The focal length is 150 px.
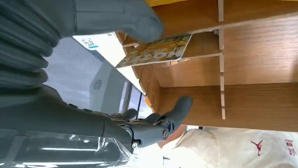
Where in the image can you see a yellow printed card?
(155, 52)

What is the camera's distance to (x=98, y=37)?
0.856ft
